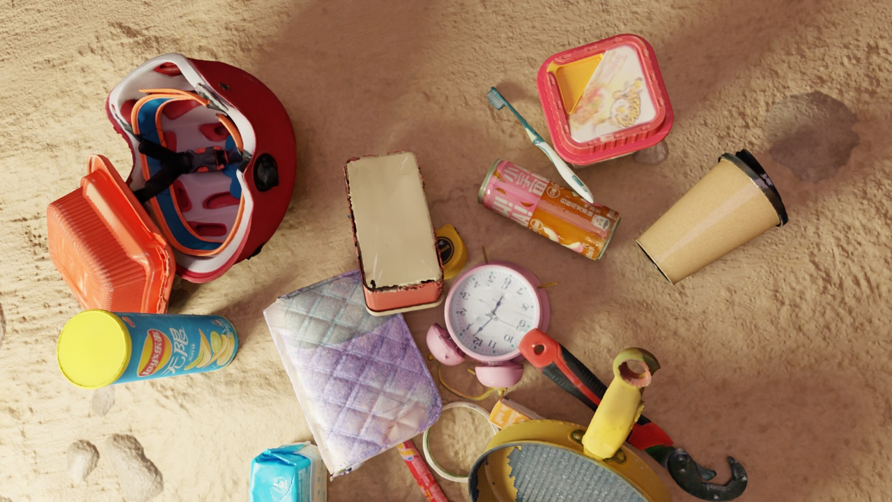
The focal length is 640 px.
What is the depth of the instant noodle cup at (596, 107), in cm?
66.3
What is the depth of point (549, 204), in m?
0.665
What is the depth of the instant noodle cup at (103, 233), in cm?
71.3
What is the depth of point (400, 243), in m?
0.640
